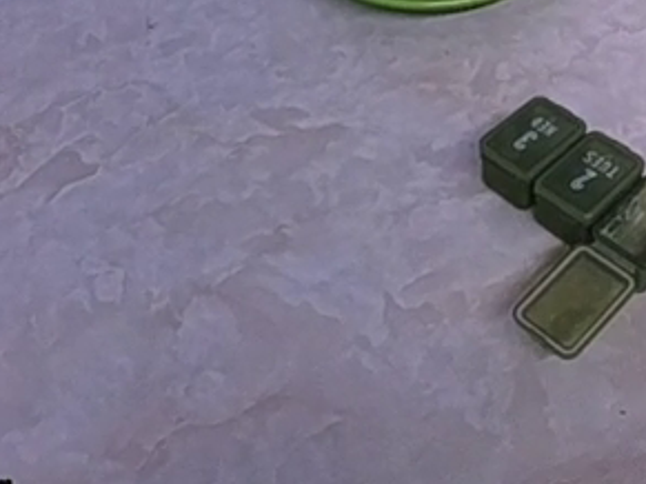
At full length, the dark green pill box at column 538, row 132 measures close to 43 millimetres.
